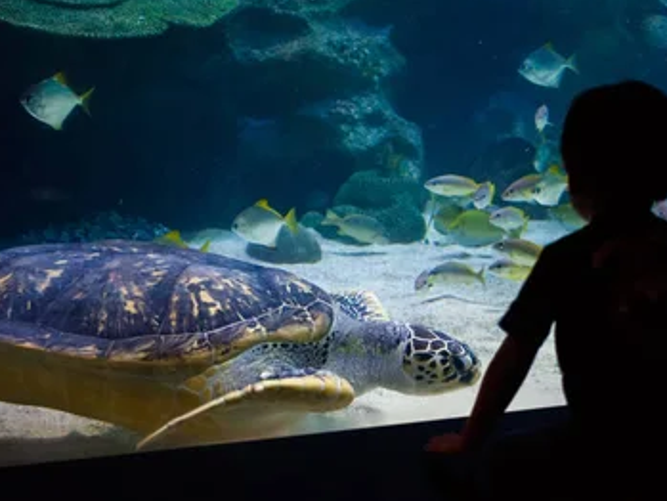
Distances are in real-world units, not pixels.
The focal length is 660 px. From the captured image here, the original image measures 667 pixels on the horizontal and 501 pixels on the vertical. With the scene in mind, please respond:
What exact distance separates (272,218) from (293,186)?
324cm

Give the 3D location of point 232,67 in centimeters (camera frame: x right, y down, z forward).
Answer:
(-124, -227, 860)

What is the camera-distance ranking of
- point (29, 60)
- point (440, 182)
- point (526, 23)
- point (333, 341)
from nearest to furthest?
1. point (333, 341)
2. point (440, 182)
3. point (29, 60)
4. point (526, 23)

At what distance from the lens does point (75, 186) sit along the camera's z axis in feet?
27.3

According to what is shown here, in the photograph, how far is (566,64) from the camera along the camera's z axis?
731cm

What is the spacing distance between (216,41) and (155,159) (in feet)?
5.46

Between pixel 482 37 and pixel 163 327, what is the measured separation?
425 inches

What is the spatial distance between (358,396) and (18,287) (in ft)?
4.63

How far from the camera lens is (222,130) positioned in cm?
890

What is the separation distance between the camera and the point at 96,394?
2399mm

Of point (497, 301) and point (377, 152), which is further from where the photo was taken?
point (377, 152)

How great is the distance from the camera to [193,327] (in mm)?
2417

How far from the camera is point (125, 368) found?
232cm

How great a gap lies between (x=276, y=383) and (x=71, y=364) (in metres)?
0.74

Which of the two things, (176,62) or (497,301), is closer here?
(497,301)

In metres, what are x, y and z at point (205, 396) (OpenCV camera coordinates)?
(-0.46, 0.54, 2.43)

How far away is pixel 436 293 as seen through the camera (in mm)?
5245

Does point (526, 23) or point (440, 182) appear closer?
point (440, 182)

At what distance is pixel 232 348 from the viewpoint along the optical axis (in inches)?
94.4

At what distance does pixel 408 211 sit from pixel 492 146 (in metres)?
2.58

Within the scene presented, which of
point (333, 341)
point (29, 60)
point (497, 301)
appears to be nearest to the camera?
point (333, 341)

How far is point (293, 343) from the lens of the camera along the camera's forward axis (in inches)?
103

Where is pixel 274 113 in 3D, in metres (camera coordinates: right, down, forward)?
(-0.75, -1.76, 8.86)
